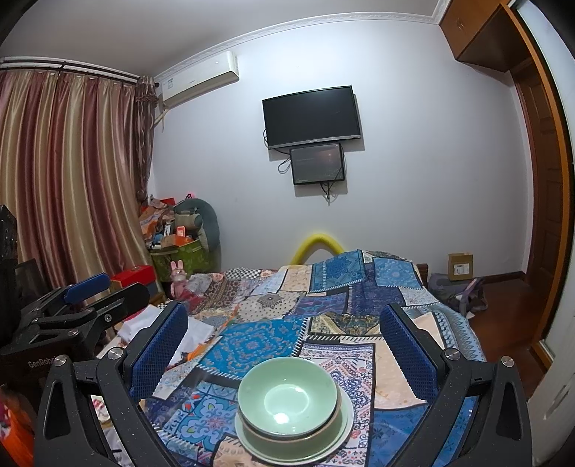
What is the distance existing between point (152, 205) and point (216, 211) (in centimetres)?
75.1

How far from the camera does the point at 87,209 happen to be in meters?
1.28

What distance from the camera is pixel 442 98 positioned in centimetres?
132.9

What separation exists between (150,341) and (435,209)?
194.4 cm

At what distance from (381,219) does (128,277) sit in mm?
1765

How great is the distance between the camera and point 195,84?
1714 mm

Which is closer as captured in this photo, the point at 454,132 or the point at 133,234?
the point at 454,132

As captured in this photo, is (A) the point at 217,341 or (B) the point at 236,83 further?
(B) the point at 236,83

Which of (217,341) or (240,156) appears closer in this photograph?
(217,341)

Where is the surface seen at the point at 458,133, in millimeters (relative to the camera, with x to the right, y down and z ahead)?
(1397, -827, 1360)

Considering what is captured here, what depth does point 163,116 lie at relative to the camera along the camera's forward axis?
2.01 metres

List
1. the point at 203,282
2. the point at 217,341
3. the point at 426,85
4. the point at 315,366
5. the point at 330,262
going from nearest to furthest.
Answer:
the point at 315,366 → the point at 217,341 → the point at 330,262 → the point at 203,282 → the point at 426,85

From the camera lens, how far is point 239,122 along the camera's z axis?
1828 millimetres

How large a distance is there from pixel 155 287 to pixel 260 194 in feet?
3.68

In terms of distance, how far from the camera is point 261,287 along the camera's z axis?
1051 millimetres

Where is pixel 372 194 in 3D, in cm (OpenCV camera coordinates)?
(65.8, -30.4, 167.4)

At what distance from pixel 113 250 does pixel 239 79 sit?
6.085ft

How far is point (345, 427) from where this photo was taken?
0.25 m

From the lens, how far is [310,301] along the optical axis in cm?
86.1

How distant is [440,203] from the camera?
5.027 feet

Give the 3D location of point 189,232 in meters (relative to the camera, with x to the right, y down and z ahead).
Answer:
(-0.872, -0.012, 1.928)

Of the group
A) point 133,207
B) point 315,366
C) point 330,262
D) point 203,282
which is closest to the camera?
point 315,366

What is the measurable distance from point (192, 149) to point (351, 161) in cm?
146.8
